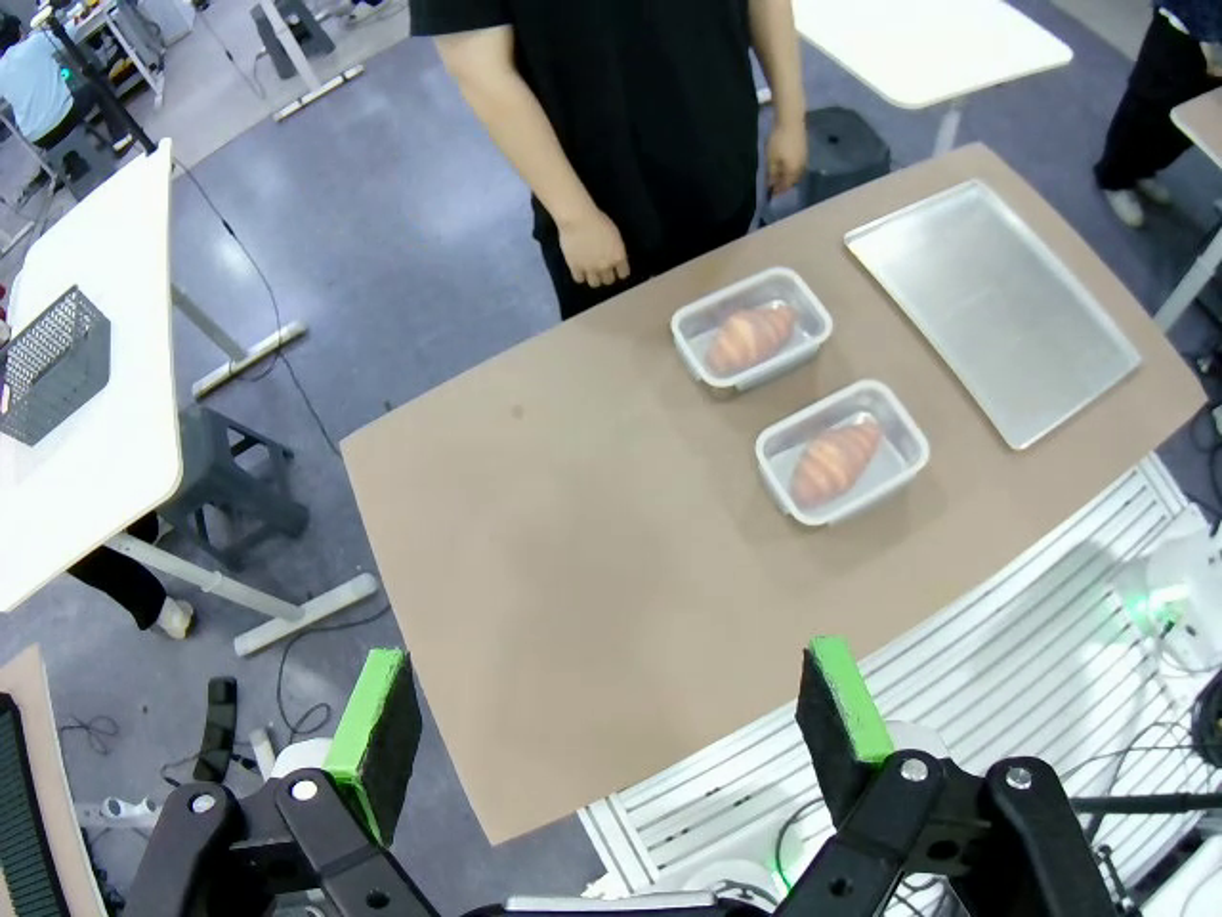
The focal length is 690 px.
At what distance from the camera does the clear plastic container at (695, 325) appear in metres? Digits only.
0.913
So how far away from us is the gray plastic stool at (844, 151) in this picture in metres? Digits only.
1.635
